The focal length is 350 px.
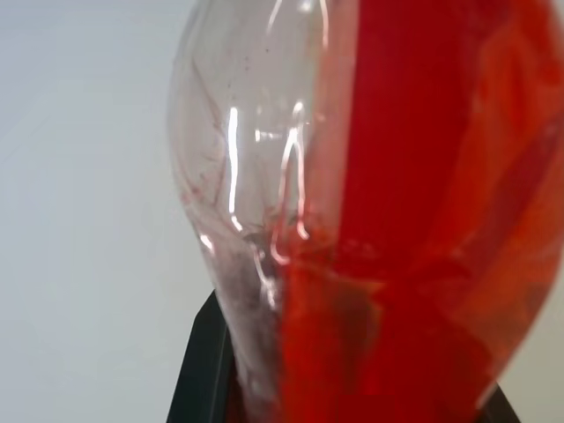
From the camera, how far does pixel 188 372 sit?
0.201 ft

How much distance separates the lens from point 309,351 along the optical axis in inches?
2.51

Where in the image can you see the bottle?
(369,212)

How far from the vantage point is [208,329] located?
2.69 inches

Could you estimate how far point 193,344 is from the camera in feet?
0.22

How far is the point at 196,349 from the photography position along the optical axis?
0.07 metres
